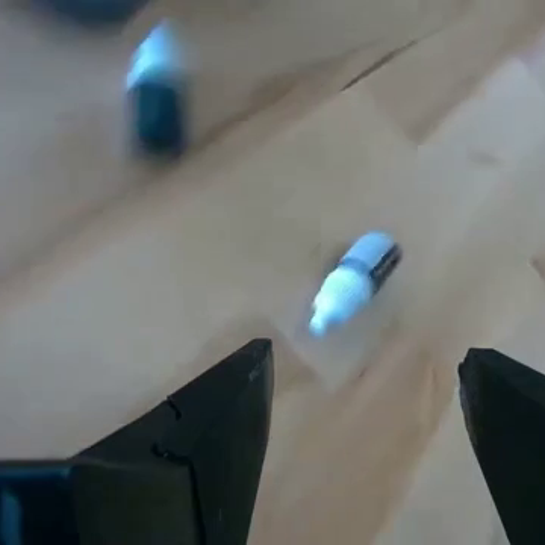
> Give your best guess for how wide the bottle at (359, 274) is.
About 2cm.
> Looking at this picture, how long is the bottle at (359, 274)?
About 5cm.
